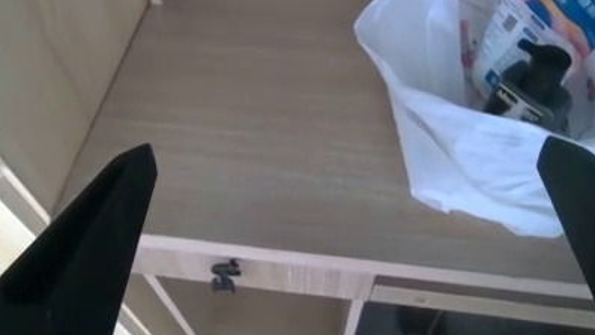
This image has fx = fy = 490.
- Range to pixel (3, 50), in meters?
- Approximately 0.379 meters
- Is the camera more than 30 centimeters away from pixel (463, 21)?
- Yes
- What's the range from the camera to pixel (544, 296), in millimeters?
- Approximately 507 millimeters
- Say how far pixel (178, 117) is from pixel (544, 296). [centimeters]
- Approximately 41.9 centimeters
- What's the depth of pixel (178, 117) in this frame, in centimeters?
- Approximately 53.0 centimeters
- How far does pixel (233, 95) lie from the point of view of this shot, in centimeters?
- Approximately 54.9 centimeters
